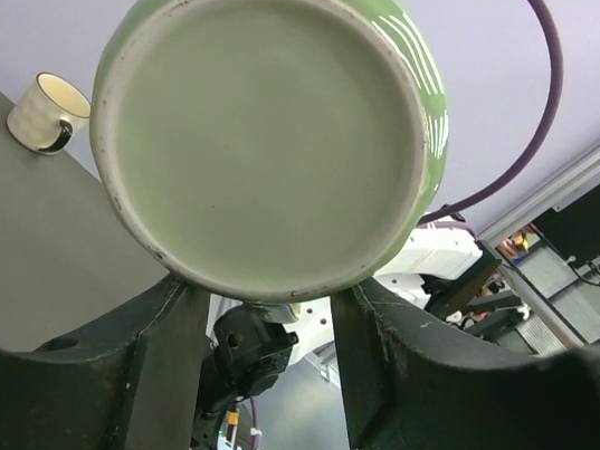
the mug @ <51, 109> range from camera: 0.589 m.
width (the mug @ <51, 109>): 0.089 m.
